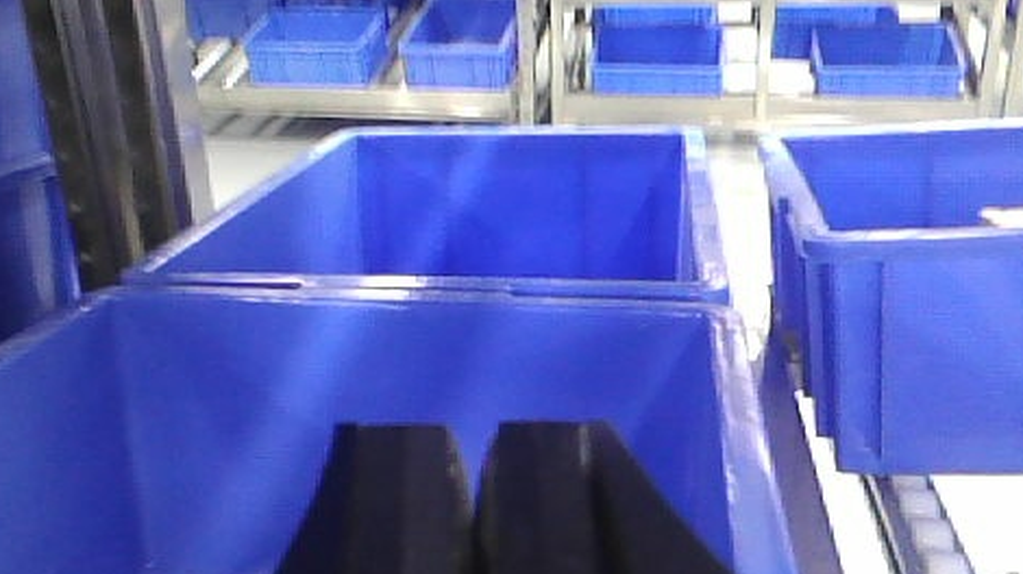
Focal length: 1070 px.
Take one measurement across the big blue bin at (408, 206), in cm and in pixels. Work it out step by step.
True span ≈ 35.8 cm
Endpoints: (233, 202), (714, 215)
Span in the image = √((714 - 233)² + (215 - 202)²) = 481 px
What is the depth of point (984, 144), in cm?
95.1
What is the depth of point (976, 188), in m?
0.963
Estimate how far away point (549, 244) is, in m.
1.037
